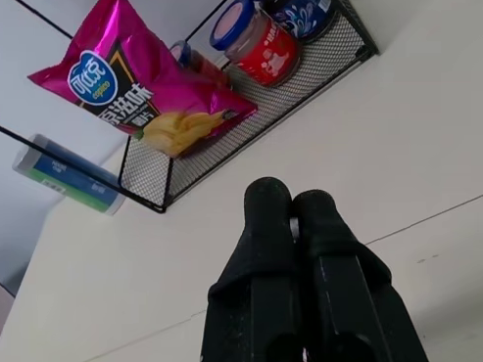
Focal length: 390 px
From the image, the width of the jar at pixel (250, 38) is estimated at 57 millimeters.
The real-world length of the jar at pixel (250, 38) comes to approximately 95 millimeters.
